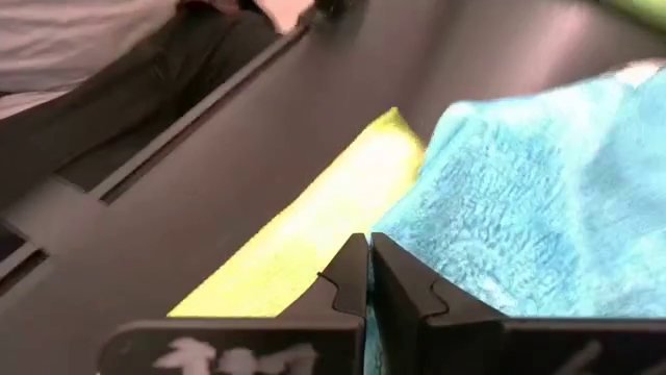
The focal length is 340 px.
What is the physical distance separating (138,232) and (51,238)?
1.33 inches

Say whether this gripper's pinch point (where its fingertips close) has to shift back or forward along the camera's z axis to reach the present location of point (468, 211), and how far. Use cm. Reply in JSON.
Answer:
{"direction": "forward", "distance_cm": 2.6}

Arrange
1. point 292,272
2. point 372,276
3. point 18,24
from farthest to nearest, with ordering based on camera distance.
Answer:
point 18,24, point 292,272, point 372,276

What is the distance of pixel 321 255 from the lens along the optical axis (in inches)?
5.11

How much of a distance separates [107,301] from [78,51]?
0.462m

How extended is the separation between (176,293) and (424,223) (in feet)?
0.323

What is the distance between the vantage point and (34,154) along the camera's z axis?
1.339ft

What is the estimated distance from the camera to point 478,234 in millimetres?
132

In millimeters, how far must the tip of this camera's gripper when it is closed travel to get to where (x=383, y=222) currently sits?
24

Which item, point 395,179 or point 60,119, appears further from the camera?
point 60,119

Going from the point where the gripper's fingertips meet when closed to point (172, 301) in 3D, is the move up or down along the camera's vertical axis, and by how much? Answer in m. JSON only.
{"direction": "down", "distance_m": 0.024}

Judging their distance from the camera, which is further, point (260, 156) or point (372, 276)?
point (260, 156)

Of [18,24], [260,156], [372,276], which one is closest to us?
[372,276]

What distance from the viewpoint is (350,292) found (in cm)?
6.7

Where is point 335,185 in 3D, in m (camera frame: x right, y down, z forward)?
(0.000, -0.001, 0.148)

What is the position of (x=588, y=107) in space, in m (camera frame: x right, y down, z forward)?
(0.133, -0.042, 0.175)

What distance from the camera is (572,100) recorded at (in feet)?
0.575

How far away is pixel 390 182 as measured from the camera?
15.0 centimetres

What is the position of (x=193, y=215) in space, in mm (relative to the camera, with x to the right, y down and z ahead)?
(-61, 12, 145)

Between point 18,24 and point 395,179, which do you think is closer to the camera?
point 395,179

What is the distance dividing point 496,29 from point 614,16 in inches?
4.11

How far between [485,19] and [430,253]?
0.199 meters

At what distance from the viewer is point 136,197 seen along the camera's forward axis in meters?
0.148

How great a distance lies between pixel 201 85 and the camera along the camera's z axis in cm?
51.8

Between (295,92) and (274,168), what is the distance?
5.2 cm

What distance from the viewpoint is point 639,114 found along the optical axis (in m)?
0.177

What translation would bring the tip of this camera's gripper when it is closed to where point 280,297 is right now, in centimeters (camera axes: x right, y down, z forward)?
(-3.0, 2.0, 1.1)
